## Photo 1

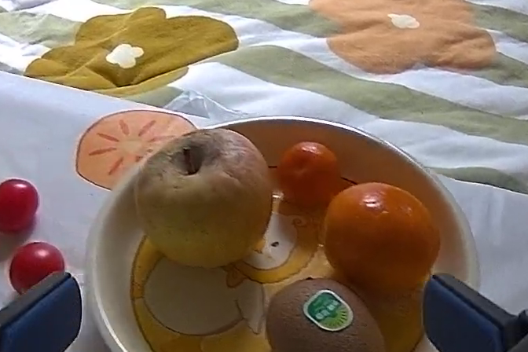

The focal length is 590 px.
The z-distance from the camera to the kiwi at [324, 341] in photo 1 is 10 in.
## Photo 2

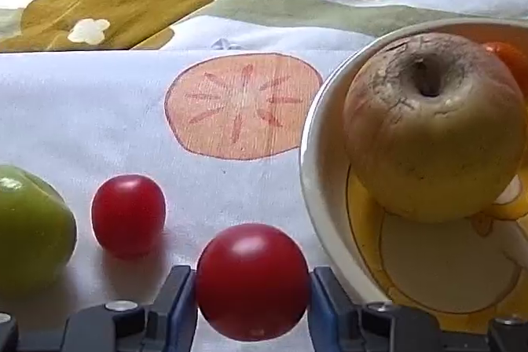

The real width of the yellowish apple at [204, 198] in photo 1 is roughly 3 in.
